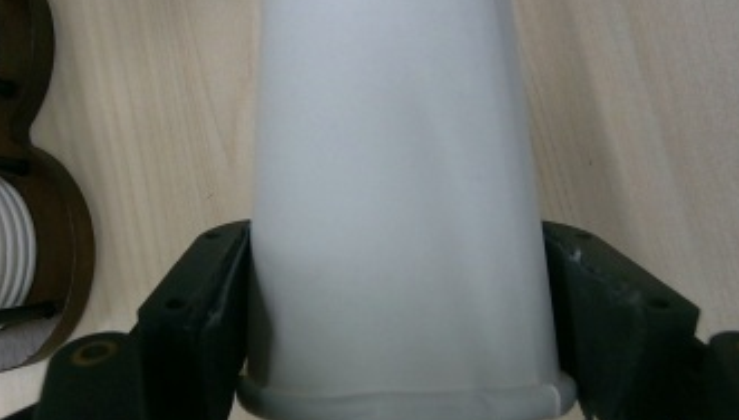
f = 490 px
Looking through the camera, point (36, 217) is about 8.1 inches away.
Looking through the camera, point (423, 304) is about 2.5 inches away.
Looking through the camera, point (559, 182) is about 6.5 inches away.
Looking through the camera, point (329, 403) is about 2.4 inches away.
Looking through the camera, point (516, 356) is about 2.5 inches away.
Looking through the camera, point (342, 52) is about 2.8 inches away.
